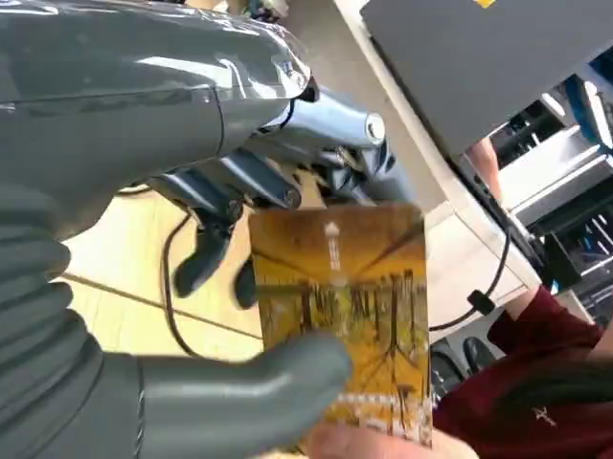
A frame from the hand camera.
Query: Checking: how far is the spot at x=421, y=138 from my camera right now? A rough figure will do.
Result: 0.40 m
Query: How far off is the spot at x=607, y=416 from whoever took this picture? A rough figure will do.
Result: 0.50 m
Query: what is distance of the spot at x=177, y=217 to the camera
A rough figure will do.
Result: 0.45 m
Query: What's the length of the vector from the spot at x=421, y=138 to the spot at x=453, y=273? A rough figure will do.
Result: 0.14 m
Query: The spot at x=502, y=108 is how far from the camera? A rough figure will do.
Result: 0.34 m
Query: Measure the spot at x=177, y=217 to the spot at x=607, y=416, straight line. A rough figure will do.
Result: 0.60 m
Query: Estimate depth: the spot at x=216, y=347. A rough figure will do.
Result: 0.38 m
